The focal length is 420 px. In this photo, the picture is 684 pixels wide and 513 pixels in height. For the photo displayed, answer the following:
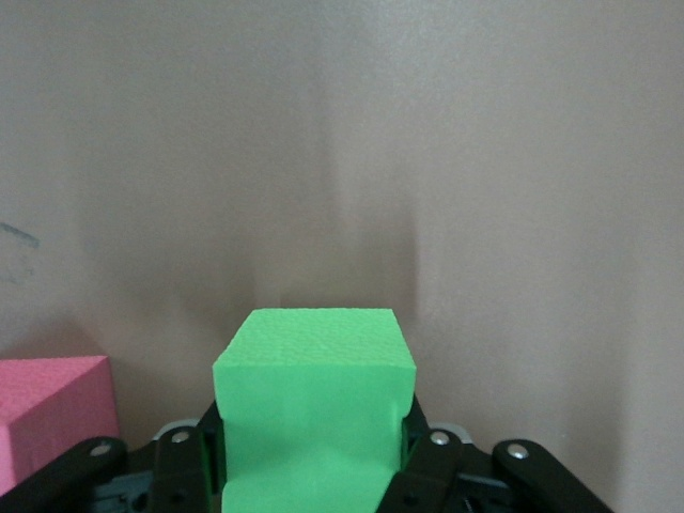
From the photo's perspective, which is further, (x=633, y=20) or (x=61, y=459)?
(x=633, y=20)

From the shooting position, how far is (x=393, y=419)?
124 millimetres

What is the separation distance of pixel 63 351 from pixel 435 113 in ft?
0.646

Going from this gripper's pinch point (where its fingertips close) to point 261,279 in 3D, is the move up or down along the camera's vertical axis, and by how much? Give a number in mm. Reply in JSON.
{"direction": "up", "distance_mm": 54}

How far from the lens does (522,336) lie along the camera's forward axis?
19.1 cm

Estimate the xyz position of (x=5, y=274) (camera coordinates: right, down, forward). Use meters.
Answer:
(-0.150, 0.006, 0.181)

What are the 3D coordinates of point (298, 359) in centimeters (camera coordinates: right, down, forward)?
(-1.4, 2.9, 12.3)

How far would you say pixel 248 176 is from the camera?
0.580 ft

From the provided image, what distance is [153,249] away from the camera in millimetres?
181

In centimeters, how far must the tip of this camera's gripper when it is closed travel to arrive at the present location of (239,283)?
6.7

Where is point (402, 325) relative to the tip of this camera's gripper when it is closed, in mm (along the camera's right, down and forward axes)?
(36, -33, 25)

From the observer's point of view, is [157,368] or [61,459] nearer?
[61,459]

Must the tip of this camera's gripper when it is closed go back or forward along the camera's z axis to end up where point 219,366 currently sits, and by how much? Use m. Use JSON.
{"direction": "back", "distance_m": 0.044}

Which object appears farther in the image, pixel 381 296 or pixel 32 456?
pixel 381 296

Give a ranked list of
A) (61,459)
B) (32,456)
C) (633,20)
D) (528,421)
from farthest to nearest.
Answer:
(528,421) → (633,20) → (32,456) → (61,459)

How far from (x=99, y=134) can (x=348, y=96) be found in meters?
0.106

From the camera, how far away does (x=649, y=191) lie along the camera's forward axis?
18.1 cm

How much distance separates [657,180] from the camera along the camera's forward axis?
181mm

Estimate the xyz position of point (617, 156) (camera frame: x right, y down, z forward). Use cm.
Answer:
(11.8, -4.6, 17.9)

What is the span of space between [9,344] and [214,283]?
0.099 m

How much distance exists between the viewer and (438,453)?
0.107m

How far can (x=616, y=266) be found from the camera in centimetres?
18.6

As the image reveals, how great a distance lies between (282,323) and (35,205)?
12.2cm

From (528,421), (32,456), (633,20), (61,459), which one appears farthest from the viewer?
(528,421)

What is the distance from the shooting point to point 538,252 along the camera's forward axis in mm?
185

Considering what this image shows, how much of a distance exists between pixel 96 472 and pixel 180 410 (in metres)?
0.098

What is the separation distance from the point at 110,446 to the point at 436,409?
0.139 metres
